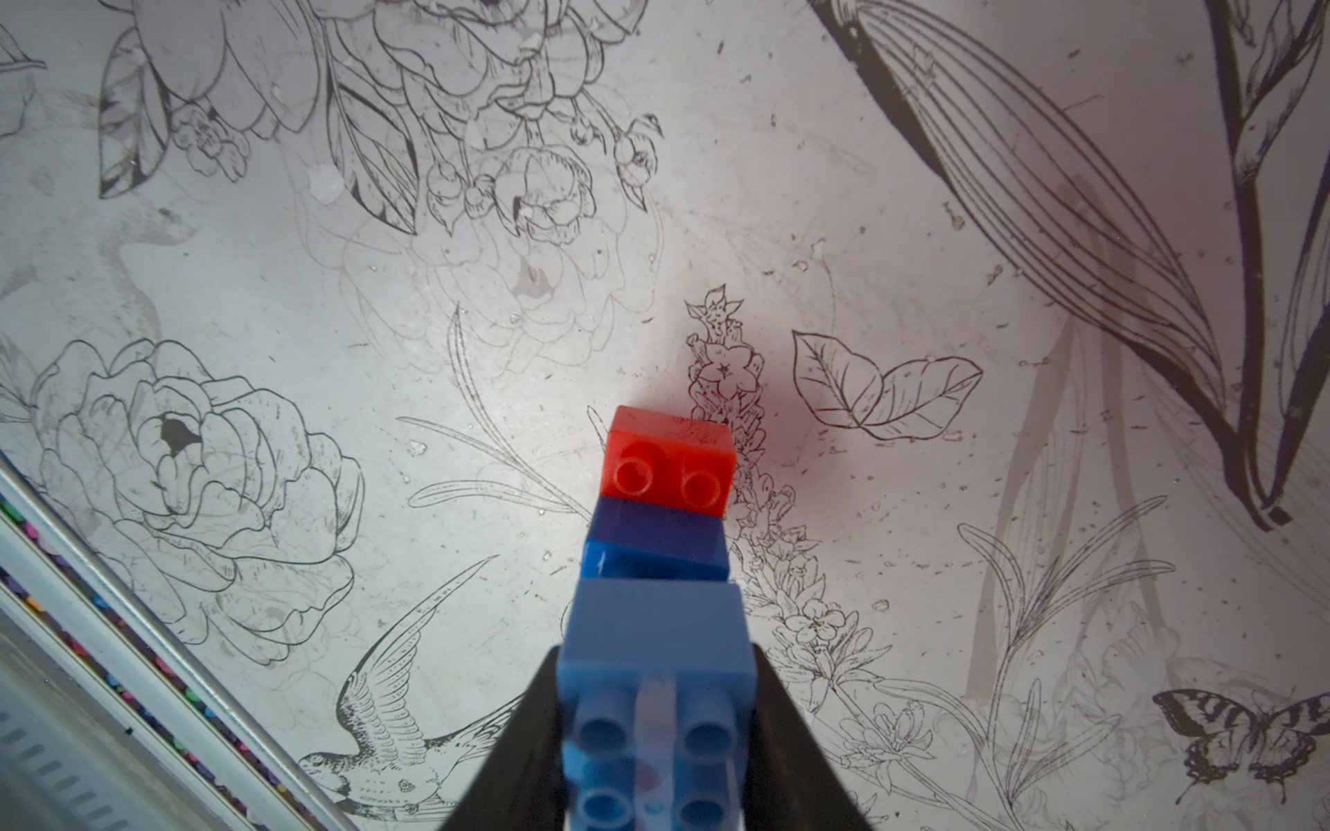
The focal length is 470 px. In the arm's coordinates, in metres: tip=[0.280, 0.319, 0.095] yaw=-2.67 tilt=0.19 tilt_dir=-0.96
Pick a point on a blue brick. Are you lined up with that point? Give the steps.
Blue brick: at (644, 541)
Where the gripper would land: (657, 674)
Error right in the image ≈ -0.004 m
Error up in the image ≈ 0.020 m
Image right, in the arm's axes = (cos(yaw), sin(yaw)) = (cos(-2.67), sin(-2.67)) = (-0.891, -0.454)
Image up, in the arm's axes = (-sin(yaw), cos(yaw)) = (0.454, -0.891)
Move = error right × image right + error up × image up = -0.004 × (-0.891, -0.454) + 0.020 × (0.454, -0.891) = (0.013, -0.016) m
Goal = tip + move = (0.280, 0.319) + (0.013, -0.016) = (0.293, 0.303) m
Distance to move = √(0.013² + (-0.016)²) = 0.021 m
Lined up (within 0.02 m)? 0.021 ≥ 0.02, so no
